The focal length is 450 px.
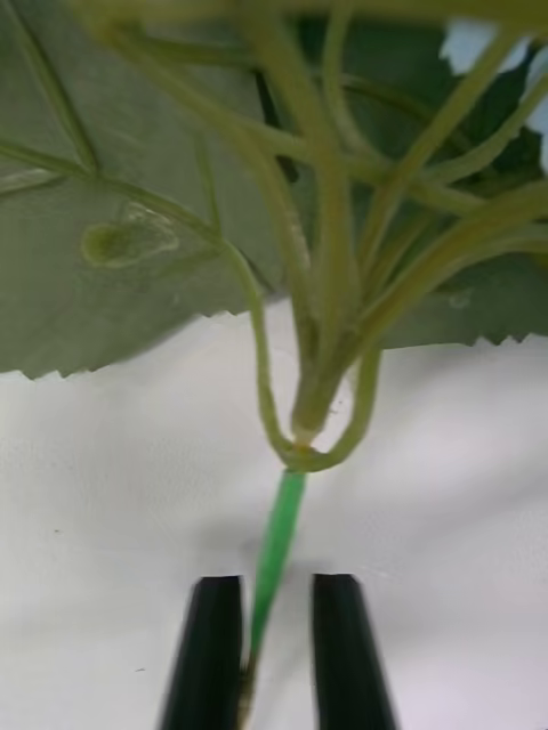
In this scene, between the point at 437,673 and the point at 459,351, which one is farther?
the point at 437,673

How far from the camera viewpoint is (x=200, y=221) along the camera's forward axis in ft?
0.23

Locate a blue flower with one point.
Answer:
(484,46)

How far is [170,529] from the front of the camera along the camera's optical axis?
10.4 cm

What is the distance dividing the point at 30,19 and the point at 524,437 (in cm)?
11.0

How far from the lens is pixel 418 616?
0.396 ft

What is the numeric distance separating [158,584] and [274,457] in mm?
51

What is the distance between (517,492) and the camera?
0.329 feet

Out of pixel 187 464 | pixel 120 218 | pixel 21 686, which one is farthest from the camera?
pixel 21 686

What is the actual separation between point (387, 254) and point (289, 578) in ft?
0.27

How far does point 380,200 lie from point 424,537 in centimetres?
8.0

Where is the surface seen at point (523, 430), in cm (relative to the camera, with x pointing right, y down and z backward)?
(5.3, 1.3, -9.2)

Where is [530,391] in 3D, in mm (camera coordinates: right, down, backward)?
(52, 5, -88)

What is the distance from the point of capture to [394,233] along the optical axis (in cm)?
6.9

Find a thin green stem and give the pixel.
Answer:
[281, 525]

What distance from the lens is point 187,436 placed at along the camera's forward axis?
0.09m

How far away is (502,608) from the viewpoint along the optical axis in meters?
0.12

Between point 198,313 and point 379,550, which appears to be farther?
point 379,550

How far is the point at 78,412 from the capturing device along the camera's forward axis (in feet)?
0.29
